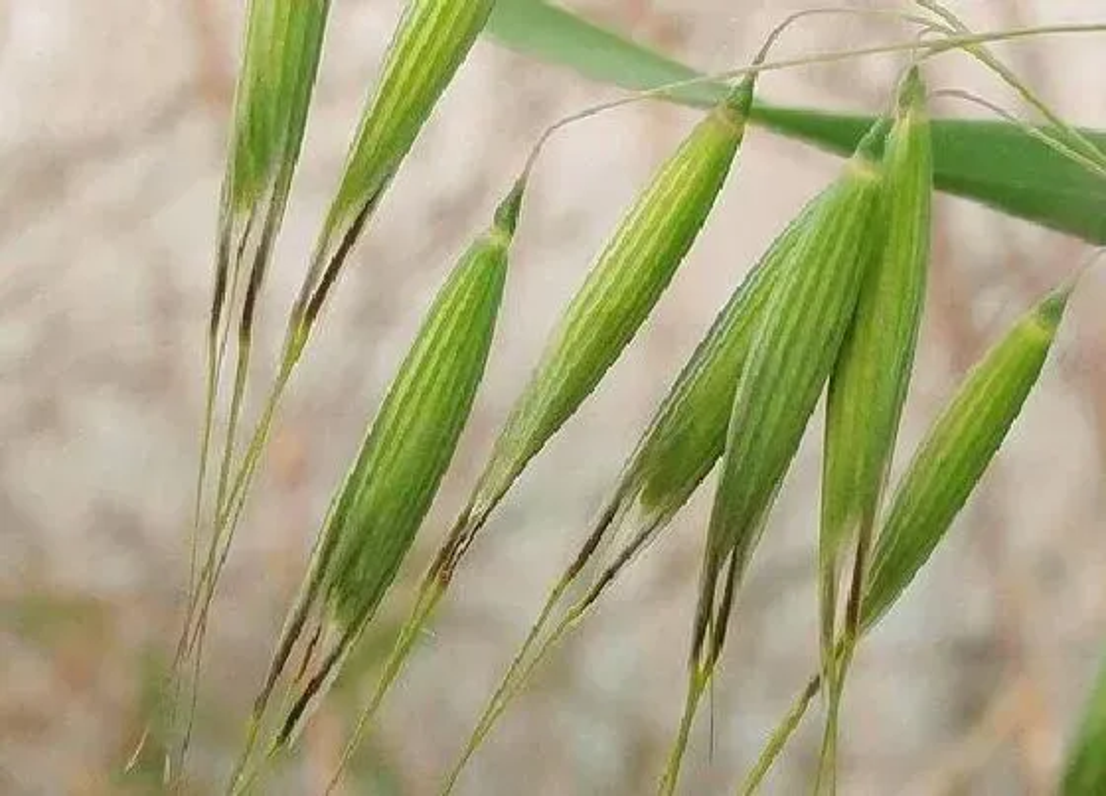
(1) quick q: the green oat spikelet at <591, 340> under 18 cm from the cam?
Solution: yep
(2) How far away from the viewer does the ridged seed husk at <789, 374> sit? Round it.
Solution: 10 cm
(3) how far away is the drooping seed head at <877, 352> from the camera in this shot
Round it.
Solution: 10 cm
